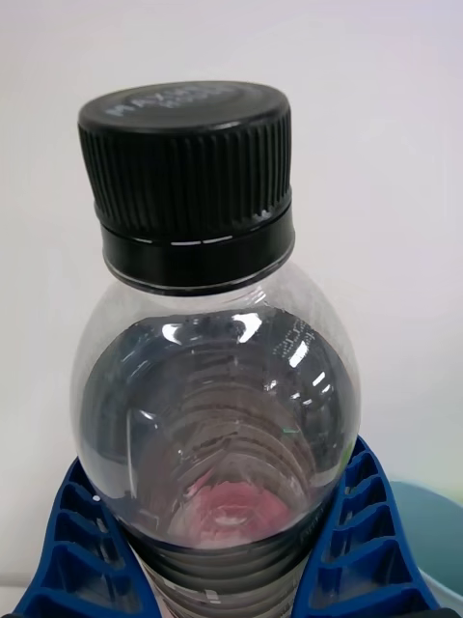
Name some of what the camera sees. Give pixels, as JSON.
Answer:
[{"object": "small clear plastic PET bottle", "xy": [218, 387]}]

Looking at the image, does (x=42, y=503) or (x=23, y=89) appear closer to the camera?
(x=23, y=89)

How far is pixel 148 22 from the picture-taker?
32.1cm

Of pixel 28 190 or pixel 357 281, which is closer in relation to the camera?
pixel 28 190

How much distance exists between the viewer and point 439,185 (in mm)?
378

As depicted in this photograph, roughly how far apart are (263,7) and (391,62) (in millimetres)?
125

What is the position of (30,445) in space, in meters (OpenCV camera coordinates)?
(-0.211, 0.142, 0.397)

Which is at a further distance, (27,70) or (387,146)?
(387,146)

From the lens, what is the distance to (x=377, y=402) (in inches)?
17.29

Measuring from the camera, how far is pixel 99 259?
1.180ft

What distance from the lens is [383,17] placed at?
1.097 feet

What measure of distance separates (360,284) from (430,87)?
0.638ft

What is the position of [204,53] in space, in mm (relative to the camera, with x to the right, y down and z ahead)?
(-23, -226, 331)

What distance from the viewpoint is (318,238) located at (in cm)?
38.2

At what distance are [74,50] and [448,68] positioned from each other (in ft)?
1.101

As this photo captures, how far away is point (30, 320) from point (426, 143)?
42.1 centimetres

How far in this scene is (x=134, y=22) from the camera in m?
0.320

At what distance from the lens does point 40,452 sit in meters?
0.400
